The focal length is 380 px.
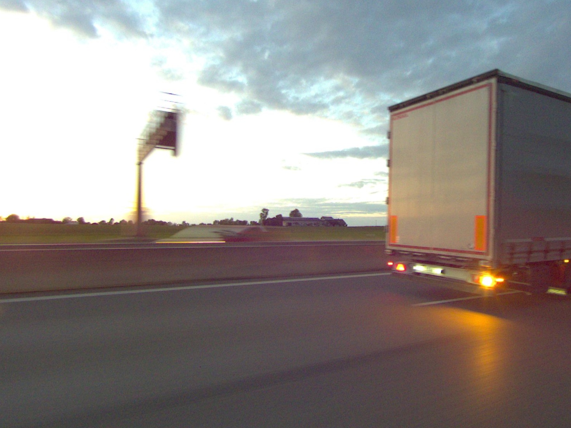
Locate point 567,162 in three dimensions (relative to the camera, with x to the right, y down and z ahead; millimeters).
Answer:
(5533, -967, 7279)

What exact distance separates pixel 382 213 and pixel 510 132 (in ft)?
8.37

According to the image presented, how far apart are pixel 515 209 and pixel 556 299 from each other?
2467 mm

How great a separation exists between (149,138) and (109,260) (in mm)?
16011

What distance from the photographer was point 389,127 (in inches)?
244

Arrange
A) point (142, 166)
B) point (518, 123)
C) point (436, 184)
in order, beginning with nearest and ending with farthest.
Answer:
point (436, 184), point (518, 123), point (142, 166)

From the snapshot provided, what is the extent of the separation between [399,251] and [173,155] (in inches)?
754

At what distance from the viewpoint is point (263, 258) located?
10.3 metres

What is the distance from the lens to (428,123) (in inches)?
216

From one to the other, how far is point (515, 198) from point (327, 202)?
336 centimetres

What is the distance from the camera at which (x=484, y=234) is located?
19.8 feet

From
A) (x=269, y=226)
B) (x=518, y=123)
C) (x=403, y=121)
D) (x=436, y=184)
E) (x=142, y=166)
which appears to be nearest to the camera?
(x=436, y=184)

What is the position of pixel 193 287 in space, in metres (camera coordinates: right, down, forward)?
(-2.02, 1.57, 8.45)

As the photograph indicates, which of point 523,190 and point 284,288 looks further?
point 284,288

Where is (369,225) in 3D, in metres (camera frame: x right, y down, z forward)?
(1.46, 0.21, 6.57)

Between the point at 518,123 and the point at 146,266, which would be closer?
the point at 518,123

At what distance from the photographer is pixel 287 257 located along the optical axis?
421 inches

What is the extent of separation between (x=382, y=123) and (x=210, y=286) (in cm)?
503

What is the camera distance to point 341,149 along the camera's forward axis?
291 inches

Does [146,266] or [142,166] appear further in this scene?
[142,166]

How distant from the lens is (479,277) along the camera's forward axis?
6.02 meters

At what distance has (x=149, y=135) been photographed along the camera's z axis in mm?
23241

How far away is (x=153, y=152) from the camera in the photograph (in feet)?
82.3
